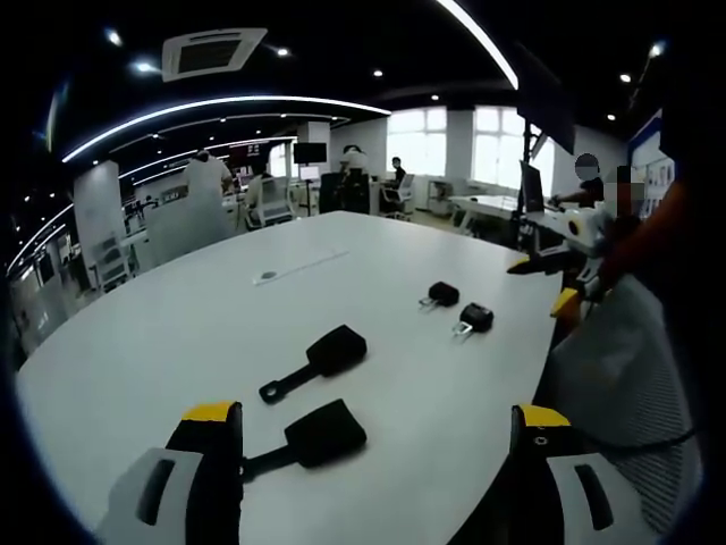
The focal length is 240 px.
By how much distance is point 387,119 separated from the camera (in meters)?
4.77

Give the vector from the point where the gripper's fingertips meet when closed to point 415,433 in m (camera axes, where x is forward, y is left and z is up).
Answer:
(0.107, -0.041, -0.095)

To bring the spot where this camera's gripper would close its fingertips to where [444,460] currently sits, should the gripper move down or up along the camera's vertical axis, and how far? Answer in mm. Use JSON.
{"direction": "down", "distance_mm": 113}

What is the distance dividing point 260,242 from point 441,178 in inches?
178.55

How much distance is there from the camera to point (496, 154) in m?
3.54

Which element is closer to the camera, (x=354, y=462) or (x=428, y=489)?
(x=428, y=489)

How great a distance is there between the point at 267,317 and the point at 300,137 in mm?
6959

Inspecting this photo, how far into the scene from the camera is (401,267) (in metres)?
0.60

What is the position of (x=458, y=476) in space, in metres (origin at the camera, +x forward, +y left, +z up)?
(0.171, -0.082, -0.181)

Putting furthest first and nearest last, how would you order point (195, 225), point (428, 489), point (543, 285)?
1. point (195, 225)
2. point (543, 285)
3. point (428, 489)

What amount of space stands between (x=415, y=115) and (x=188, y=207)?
515.5 centimetres

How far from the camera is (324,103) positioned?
14.246 ft

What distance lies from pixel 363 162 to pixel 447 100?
8.252ft

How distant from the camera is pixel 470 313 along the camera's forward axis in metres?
0.38

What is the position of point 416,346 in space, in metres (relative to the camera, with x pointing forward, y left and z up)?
(0.346, -0.063, -0.085)

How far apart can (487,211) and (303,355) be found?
2.07 m

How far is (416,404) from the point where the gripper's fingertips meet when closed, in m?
0.17

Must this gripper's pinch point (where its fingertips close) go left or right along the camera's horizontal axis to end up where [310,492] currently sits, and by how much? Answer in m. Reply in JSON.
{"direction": "left", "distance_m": 0.064}

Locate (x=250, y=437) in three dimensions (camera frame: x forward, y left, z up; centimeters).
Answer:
(20.5, 13.9, -16.5)

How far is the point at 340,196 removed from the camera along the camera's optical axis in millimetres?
3098

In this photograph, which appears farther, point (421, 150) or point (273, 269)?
point (421, 150)

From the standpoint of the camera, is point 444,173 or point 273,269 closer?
point 273,269

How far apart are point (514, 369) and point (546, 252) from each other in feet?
0.63

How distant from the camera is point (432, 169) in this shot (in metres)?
4.51

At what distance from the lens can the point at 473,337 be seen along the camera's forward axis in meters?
0.36

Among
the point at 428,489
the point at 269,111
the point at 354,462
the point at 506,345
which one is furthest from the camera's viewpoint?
the point at 269,111

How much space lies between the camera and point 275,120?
5032 millimetres
